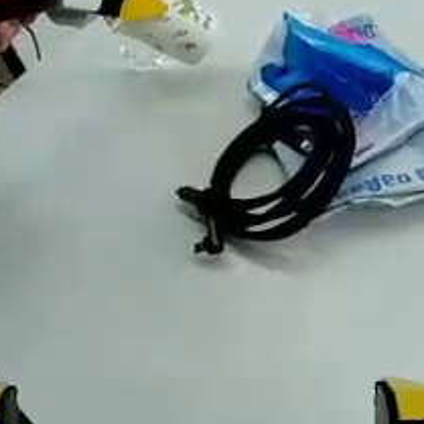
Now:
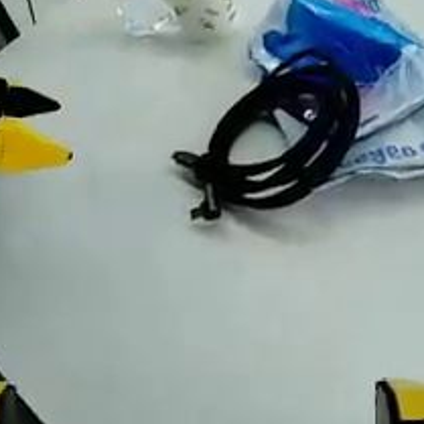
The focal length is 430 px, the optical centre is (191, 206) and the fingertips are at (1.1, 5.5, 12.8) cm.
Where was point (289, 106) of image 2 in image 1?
[287, 138]
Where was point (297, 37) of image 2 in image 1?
[293, 69]
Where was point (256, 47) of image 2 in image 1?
[254, 80]
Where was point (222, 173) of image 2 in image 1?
[224, 207]
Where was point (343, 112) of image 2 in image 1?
[339, 142]
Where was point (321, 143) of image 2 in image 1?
[318, 173]
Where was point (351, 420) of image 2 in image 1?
out of view
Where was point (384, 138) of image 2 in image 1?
[379, 166]
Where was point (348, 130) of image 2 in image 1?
[344, 160]
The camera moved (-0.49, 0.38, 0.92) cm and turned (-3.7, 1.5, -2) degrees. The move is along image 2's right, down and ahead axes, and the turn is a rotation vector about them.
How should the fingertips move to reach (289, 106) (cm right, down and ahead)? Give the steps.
Match in image 1: (287, 138)
Lens distortion: too large to triangulate
Depth ~ 26.9 cm
Right of the camera ~ 6.3 cm
Down from the camera ~ -6.5 cm
Offset = (right, down, depth) - fingertips = (6.3, -6.5, 26.9) - (1.1, 5.5, 12.8) = (5.2, -12.0, 14.1) cm
Between the fingers? no
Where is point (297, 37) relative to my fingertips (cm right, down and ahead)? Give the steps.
Match in image 1: (293, 69)
Lens distortion: too large to triangulate
Depth ~ 29.4 cm
Right of the camera ~ 7.8 cm
Down from the camera ~ -12.5 cm
Offset = (right, down, depth) - fingertips = (7.8, -12.5, 29.4) - (1.1, 5.5, 12.8) = (6.7, -18.0, 16.6) cm
Between the fingers? no
